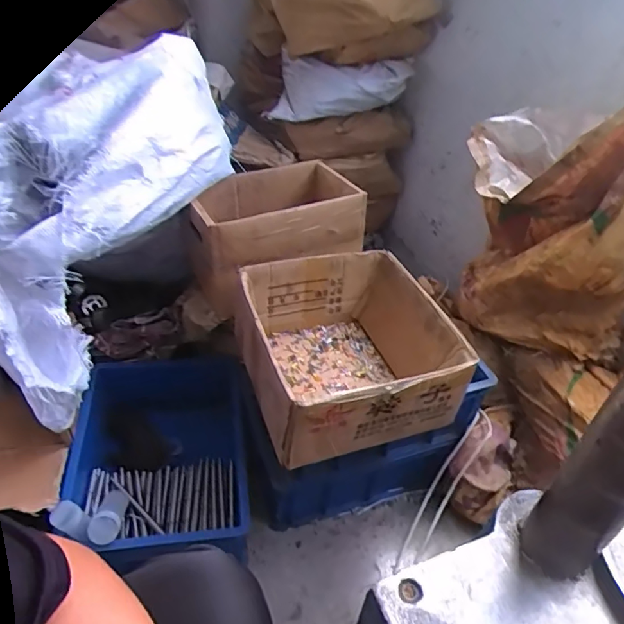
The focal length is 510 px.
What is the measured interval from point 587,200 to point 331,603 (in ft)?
2.76

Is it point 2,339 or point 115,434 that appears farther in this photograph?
point 115,434

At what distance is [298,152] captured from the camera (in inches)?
58.61

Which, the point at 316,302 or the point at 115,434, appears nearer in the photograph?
the point at 316,302

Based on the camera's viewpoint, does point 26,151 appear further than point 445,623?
Yes

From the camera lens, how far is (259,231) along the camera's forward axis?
90.3 cm

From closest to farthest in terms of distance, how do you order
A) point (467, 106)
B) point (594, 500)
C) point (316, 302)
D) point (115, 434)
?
point (594, 500) < point (316, 302) < point (115, 434) < point (467, 106)

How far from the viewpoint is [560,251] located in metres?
0.93

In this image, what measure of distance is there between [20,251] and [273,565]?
26.29 inches

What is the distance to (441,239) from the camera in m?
1.63

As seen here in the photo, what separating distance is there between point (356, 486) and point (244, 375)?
0.32 meters

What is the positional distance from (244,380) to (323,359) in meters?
0.23

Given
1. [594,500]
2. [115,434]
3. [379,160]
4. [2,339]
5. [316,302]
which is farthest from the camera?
[379,160]

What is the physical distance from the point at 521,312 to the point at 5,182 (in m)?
0.95

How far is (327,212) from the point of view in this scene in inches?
37.56

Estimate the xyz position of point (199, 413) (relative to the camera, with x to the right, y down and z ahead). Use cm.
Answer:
(-23.6, 21.3, 108.3)

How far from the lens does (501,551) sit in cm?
50.0

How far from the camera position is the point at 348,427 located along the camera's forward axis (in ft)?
2.30

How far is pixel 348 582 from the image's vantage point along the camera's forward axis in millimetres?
901

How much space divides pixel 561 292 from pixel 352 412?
55.2cm

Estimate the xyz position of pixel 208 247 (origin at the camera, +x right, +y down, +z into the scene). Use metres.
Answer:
(-0.185, -0.116, 0.923)

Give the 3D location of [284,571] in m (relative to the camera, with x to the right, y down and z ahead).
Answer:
(-0.049, 0.464, 0.916)

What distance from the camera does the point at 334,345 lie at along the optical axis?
92.0 cm
